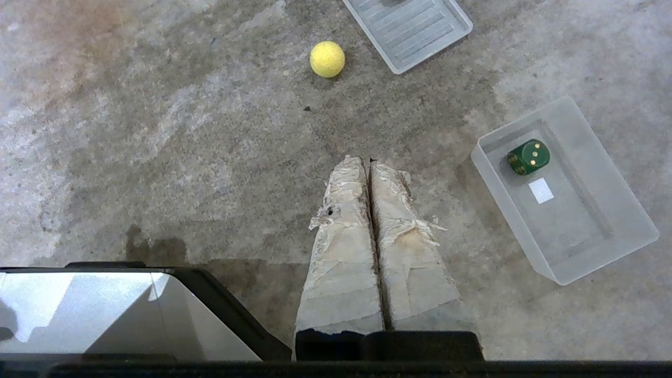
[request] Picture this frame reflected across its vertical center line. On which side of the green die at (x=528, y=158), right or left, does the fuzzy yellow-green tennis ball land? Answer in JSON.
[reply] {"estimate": "right"}
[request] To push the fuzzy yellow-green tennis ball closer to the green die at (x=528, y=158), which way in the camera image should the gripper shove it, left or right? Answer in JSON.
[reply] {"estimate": "right"}
